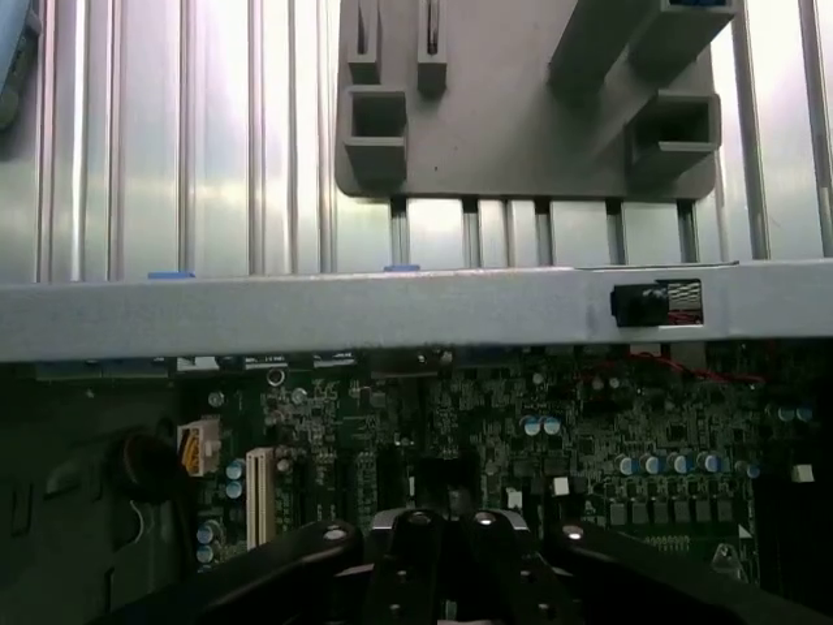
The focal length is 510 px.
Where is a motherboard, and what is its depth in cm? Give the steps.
Position in the image: (648, 445)
Endpoints: (179, 450), (769, 465)
Size in pixels = sqrt((769 - 179)^2 + (465 - 450)^2) = 590 px
Real size ≈ 28.0 cm
Distance = focal length * real size / size in pixels = 510 * 28.0 / 590 = 24.2 cm
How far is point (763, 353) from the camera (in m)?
0.26
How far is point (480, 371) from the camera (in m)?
0.26
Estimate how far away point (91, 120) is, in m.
0.29
